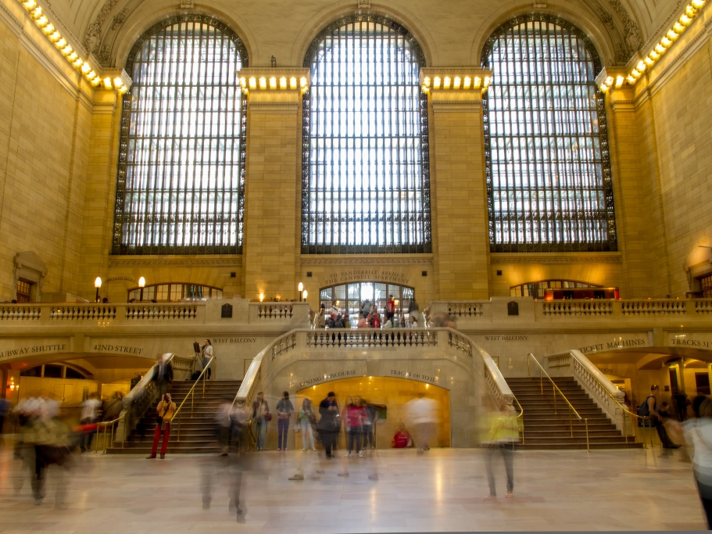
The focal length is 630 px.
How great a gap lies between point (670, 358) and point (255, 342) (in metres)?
16.1

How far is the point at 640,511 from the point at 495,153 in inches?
1002

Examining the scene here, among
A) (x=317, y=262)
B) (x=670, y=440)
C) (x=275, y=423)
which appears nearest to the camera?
(x=670, y=440)

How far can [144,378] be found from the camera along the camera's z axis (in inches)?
688

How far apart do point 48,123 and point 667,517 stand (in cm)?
2784

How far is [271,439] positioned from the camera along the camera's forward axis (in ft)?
56.3

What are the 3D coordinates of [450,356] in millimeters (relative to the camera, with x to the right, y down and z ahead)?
(2789, 2648, 18437)

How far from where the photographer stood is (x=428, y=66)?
30781 mm

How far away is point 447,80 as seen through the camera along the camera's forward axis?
100 ft

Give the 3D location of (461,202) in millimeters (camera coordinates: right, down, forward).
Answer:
(5020, -3046, 29730)

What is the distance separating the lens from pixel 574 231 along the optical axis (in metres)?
30.5

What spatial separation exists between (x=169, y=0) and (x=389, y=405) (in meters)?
24.0

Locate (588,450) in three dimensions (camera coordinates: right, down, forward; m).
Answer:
(5.43, 4.29, 14.55)

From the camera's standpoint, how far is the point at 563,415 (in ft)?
54.9

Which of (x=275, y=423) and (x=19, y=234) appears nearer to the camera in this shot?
(x=275, y=423)

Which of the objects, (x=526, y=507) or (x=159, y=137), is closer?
(x=526, y=507)

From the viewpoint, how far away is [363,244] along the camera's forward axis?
30.4 metres

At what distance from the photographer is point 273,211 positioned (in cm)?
2975

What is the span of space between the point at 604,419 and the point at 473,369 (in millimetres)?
3781

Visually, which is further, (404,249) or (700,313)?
(404,249)

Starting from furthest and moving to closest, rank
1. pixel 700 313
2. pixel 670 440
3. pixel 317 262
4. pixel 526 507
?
pixel 317 262, pixel 700 313, pixel 670 440, pixel 526 507

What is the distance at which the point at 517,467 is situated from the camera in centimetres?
1203

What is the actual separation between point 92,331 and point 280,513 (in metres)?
15.4
